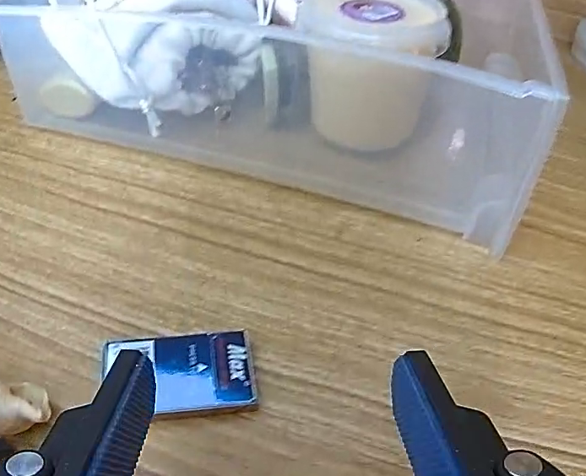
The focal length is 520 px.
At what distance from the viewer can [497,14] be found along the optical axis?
281 mm

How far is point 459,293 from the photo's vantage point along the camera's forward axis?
194 mm

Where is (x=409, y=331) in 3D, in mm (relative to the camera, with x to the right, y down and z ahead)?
(42, 33, 181)

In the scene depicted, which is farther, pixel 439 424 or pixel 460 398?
pixel 460 398

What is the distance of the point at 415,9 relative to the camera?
21.8 centimetres

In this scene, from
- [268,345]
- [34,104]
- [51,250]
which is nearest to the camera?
[268,345]

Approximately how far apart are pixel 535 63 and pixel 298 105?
103 millimetres

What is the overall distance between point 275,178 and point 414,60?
8.6cm

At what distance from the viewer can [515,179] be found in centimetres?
18.1

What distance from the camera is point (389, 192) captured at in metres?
0.21

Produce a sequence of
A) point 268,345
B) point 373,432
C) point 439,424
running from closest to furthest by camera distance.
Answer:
point 439,424 < point 373,432 < point 268,345

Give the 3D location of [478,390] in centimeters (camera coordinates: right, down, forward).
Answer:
(6.3, 5.2, 16.4)

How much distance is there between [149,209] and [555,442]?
18.3 cm

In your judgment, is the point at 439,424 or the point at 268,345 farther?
the point at 268,345

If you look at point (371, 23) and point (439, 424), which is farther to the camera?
point (371, 23)

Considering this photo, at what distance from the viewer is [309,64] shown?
0.586 feet

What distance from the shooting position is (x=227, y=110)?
208 mm

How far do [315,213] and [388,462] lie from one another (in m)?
0.11

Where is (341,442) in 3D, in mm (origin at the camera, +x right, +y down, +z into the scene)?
(15, 63, 150)

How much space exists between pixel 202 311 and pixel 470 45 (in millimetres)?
239

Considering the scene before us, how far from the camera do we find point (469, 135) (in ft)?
0.58

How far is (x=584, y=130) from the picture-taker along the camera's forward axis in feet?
0.94

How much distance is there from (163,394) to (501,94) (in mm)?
145
